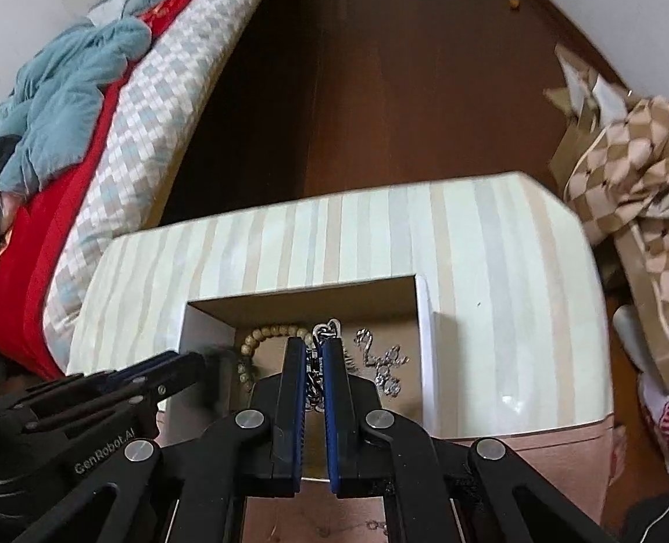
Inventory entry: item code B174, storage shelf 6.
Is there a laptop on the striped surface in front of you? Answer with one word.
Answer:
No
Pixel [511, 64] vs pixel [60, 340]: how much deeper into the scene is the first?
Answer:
Around 21 in.
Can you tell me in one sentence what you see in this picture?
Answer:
A black gripper is held over an open box of jewellery on a striped surface, with a bed and a dark reddish-brown floor in the background.
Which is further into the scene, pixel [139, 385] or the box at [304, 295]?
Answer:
The box at [304, 295].
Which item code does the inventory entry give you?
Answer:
The item code is B174.
